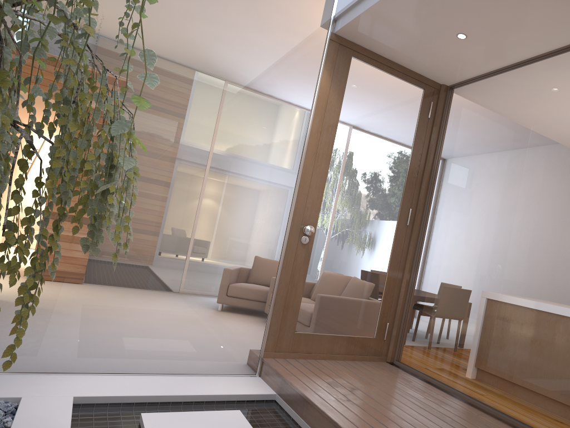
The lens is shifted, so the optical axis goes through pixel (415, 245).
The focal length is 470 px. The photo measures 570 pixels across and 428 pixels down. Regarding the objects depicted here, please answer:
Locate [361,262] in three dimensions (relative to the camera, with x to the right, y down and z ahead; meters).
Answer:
(-0.45, 0.14, 3.83)

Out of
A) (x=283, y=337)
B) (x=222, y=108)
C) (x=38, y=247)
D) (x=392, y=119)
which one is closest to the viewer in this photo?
(x=38, y=247)

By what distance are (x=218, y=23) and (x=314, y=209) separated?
1.40 meters

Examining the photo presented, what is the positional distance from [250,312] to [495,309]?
173 centimetres

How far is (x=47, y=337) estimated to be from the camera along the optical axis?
269cm

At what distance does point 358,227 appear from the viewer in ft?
12.4

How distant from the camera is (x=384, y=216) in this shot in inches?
154

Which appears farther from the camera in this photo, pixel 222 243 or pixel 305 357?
pixel 305 357

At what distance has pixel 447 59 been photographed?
3633 millimetres

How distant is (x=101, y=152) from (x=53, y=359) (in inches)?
85.0

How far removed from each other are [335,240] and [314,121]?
3.00 feet

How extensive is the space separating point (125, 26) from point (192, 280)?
1.59 metres

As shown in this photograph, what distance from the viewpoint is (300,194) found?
3.48m

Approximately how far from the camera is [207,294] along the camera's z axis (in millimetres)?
3170

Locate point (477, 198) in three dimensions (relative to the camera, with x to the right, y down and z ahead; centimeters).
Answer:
(45, -36, 356)

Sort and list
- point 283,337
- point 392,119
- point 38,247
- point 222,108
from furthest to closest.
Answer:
point 392,119, point 283,337, point 222,108, point 38,247

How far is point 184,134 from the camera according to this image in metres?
3.01

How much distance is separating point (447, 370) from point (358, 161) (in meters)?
1.77

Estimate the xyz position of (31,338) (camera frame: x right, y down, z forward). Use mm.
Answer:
(-2174, 526, 2652)

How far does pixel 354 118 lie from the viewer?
3.69 m

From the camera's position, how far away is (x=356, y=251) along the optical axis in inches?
149

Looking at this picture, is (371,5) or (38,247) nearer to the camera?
(38,247)
